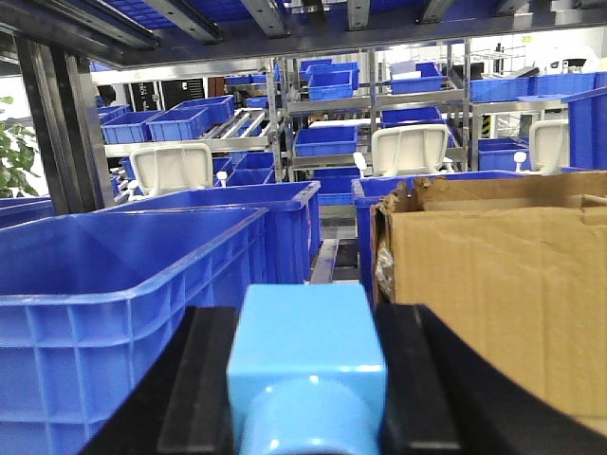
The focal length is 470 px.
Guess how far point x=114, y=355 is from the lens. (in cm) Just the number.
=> 28.6
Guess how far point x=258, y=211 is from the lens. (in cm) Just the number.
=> 62.0
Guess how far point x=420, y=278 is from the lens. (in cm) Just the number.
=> 36.2
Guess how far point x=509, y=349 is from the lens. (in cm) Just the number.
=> 35.4
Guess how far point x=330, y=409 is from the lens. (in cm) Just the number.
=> 8.0
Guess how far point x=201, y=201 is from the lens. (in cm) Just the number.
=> 116.8
